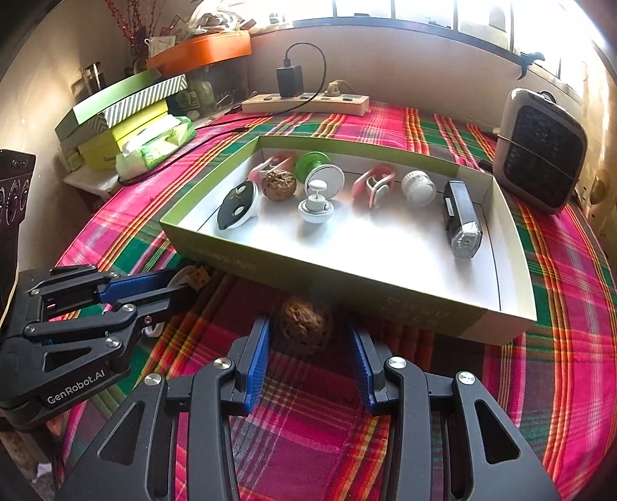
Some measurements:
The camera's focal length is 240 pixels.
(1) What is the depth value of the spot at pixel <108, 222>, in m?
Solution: ~0.224 meters
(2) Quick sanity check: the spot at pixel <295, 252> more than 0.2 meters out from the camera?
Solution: no
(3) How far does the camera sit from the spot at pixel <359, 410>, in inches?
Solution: ~3.8 inches
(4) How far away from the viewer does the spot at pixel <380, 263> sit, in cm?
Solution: ~15.0 centimeters
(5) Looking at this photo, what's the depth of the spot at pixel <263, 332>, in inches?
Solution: ~4.0 inches
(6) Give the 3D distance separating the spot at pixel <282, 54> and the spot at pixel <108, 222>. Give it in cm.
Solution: ~55.3 centimeters
